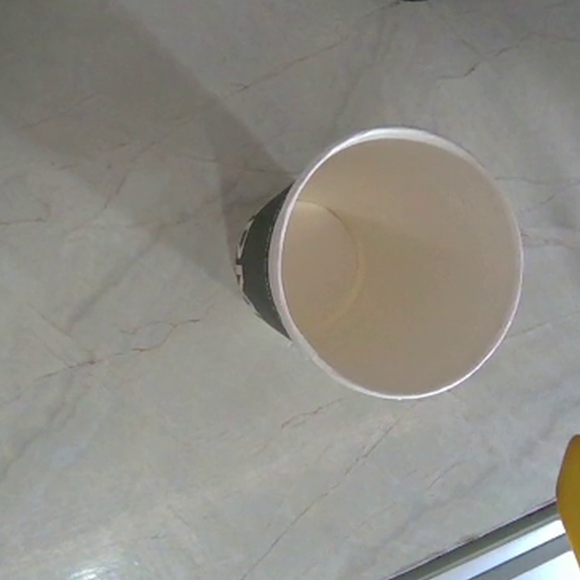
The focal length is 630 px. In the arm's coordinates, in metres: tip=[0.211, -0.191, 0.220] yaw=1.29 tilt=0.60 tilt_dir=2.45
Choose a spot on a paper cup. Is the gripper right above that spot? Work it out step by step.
Paper cup: pixel (384, 262)
Spot straight below the gripper: (125, 352)
Offset right in the image ≈ 0.116 m
Offset up in the image ≈ 0.040 m
Image right, in the arm's axes = (cos(yaw), sin(yaw)) = (cos(1.29), sin(1.29)) = (0.277, 0.961)
Image up, in the arm's axes = (-sin(yaw), cos(yaw)) = (-0.961, 0.277)
Move = offset right · image right + offset up · image up = 0.116 · (0.277, 0.961) + 0.040 · (-0.961, 0.277) = (-0.006, 0.123) m
Target = tip + move = (0.211, -0.191) + (-0.006, 0.123) = (0.205, -0.068) m
Length of the move = √((-0.006)² + 0.123²) = 0.123 m
Lined up (within 0.02 m)? 0.123 ≥ 0.02, so no
